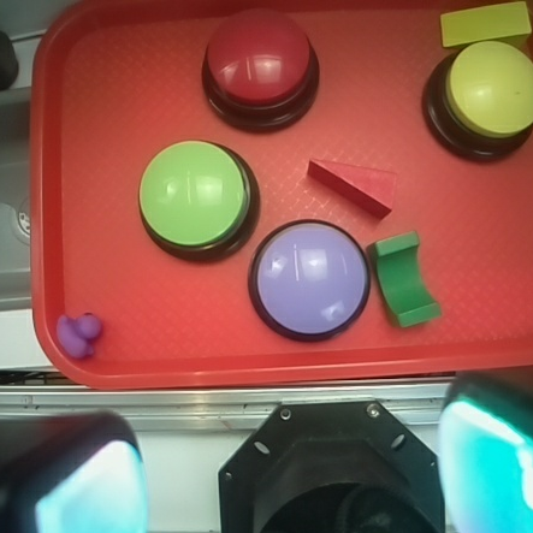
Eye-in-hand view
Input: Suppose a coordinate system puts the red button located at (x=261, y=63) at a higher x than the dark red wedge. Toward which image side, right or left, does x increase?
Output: Left.
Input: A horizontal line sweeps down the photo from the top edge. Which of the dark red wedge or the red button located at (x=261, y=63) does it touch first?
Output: The red button.
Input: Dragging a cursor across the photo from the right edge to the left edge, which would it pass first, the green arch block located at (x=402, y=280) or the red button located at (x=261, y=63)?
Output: The green arch block.
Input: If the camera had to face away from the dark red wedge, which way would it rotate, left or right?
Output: Left.
